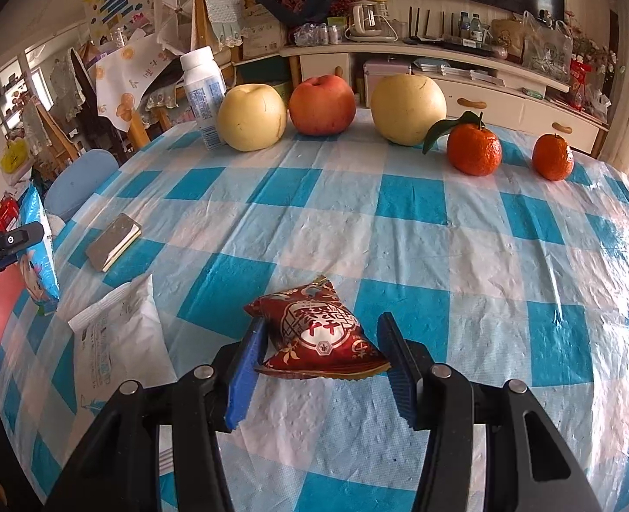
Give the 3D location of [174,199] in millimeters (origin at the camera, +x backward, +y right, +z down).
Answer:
(-252, -149, -59)

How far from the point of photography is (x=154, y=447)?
51 mm

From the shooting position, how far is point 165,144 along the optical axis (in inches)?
14.90

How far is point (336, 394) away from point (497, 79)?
1.406m

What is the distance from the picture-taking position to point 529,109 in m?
0.812

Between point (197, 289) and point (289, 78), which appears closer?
point (197, 289)

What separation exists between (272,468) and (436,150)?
0.973 feet

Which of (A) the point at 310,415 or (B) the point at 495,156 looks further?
(B) the point at 495,156

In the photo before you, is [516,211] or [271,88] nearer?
[516,211]

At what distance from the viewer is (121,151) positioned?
45.40 inches

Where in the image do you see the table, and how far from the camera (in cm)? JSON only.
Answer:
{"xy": [414, 238], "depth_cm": 17.5}

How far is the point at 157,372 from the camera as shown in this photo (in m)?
0.114

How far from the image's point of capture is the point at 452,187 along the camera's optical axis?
20.4cm

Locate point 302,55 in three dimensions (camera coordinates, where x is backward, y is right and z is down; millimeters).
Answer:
(-1012, -65, -952)

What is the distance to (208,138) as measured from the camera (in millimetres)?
303

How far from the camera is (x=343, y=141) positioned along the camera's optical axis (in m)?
0.275

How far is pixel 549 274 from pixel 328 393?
6.73 inches

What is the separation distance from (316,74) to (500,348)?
1346 millimetres
